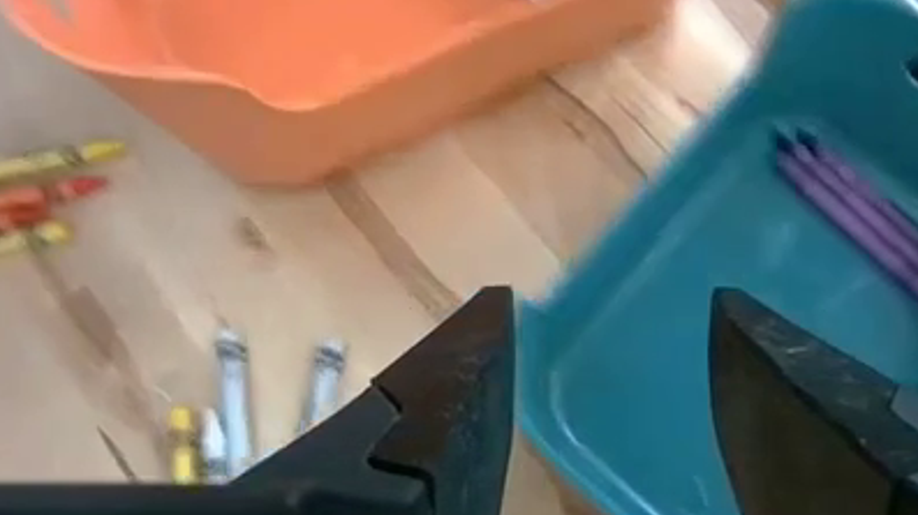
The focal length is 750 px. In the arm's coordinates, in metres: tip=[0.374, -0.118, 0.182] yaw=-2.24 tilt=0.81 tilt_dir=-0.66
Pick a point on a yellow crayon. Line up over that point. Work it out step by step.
Yellow crayon: pixel (54, 160)
Spot straight below the gripper: (585, 472)
Offset right in the picture ≈ -0.221 m
Offset up in the picture ≈ 0.118 m
Picture right, in the arm's axes = (cos(yaw), sin(yaw)) = (cos(-2.24), sin(-2.24)) = (-0.620, -0.784)
Picture up, in the arm's axes = (-sin(yaw), cos(yaw)) = (0.784, -0.620)
Move = offset right × picture right + offset up × picture up = -0.221 × (-0.620, -0.784) + 0.118 × (0.784, -0.620) = (0.230, 0.100) m
New position = tip + move = (0.374, -0.118) + (0.230, 0.100) = (0.604, -0.018) m
Distance to move = √(0.230² + 0.100²) = 0.251 m
Lined up already (within 0.02 m)? 0.251 ≥ 0.02, so no
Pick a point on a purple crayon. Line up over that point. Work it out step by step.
Purple crayon: pixel (803, 176)
Spot straight below the gripper: (585, 472)
Offset right in the picture ≈ 0.094 m
Offset up in the picture ≈ 0.120 m
Picture right, in the arm's axes = (cos(yaw), sin(yaw)) = (cos(-2.24), sin(-2.24)) = (-0.620, -0.784)
Picture up, in the arm's axes = (-sin(yaw), cos(yaw)) = (0.784, -0.620)
Move = offset right × picture right + offset up × picture up = 0.094 × (-0.620, -0.784) + 0.120 × (0.784, -0.620) = (0.036, -0.148) m
New position = tip + move = (0.374, -0.118) + (0.036, -0.148) = (0.410, -0.266) m
Distance to move = √(0.036² + (-0.148)²) = 0.152 m
Lined up already (within 0.02 m)? 0.152 ≥ 0.02, so no
